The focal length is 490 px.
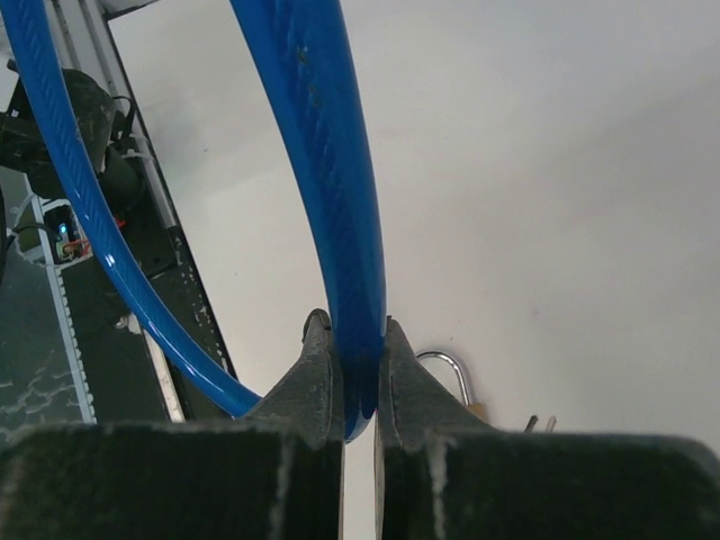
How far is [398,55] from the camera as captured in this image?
0.531 meters

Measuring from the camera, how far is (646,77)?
49.7cm

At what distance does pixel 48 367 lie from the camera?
0.435 m

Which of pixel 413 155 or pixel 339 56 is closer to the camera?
pixel 339 56

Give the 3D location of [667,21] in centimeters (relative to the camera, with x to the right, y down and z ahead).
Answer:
(33.7, -27.2, 52.0)

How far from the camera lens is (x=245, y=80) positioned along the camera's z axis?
53.4 centimetres

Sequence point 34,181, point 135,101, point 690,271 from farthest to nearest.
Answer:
1. point 135,101
2. point 690,271
3. point 34,181

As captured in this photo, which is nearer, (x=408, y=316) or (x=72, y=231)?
(x=408, y=316)

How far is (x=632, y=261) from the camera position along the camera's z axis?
0.430m

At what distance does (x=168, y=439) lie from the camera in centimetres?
3.4

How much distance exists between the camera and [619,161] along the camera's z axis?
0.466 meters

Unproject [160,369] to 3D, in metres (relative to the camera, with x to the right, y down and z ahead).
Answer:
(-0.175, 0.087, 0.427)

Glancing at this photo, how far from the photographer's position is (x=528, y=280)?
0.432 metres

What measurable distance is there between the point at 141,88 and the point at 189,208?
0.170 m

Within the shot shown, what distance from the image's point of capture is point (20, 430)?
417 millimetres

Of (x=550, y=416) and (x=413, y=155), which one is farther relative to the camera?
(x=413, y=155)

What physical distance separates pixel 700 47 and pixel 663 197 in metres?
0.193

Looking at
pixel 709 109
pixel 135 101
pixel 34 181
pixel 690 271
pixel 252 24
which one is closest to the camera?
pixel 252 24

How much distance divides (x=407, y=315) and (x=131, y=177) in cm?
29.5

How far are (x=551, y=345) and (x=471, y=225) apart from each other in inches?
5.09

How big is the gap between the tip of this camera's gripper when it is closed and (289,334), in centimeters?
29.2

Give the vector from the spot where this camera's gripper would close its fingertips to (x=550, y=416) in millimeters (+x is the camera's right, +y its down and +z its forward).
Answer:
(154, 103, 241)

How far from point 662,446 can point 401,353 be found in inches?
2.99

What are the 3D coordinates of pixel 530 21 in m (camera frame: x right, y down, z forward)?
(0.190, -0.277, 0.534)

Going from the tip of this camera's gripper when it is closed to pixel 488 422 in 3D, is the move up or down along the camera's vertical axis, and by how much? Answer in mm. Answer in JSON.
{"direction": "down", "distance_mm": 108}

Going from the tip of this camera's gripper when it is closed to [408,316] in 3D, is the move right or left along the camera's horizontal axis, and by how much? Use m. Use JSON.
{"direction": "right", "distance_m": 0.042}

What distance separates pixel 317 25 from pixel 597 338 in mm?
412
